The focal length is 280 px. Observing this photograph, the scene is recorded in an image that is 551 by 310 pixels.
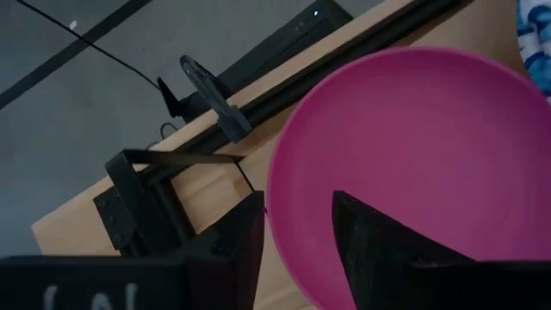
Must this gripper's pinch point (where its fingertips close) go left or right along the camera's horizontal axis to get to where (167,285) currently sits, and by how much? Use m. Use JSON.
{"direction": "left", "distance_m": 0.024}

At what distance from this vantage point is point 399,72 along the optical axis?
0.650 feet

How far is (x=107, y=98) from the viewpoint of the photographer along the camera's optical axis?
129.2 cm

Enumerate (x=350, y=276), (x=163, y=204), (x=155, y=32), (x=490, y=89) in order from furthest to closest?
(x=155, y=32) → (x=163, y=204) → (x=490, y=89) → (x=350, y=276)

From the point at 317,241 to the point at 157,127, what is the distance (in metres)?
1.18

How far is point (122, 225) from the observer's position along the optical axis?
278mm

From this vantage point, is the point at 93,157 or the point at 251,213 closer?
the point at 251,213

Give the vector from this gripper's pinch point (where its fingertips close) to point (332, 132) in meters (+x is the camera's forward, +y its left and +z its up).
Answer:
(0.108, -0.033, 0.039)

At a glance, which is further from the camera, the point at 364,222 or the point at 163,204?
the point at 163,204

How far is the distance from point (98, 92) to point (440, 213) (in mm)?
1503

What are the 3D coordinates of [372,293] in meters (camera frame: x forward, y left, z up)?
(0.074, -0.025, -0.036)

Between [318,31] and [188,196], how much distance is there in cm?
52.5

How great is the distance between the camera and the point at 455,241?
0.20 meters

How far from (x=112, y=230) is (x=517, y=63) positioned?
0.40 meters

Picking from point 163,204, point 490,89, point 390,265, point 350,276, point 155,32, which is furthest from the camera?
point 155,32

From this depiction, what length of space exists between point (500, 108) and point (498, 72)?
0.03 m

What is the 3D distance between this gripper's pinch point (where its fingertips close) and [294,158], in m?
0.11

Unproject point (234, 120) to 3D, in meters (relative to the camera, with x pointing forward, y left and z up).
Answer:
(0.258, 0.040, 0.034)

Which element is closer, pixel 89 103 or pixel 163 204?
pixel 163 204

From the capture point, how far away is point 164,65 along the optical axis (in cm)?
124.2

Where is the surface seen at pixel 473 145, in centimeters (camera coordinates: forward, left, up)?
(20.1, -14.3, 0.9)

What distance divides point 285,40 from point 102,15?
3.767 ft

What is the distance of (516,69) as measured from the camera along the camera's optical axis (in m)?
0.23

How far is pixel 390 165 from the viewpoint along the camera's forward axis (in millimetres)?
214

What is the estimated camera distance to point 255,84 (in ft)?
0.91

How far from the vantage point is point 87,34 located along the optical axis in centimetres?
133.0

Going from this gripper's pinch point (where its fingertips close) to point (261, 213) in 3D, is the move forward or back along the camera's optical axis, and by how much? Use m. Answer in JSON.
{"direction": "back", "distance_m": 0.021}
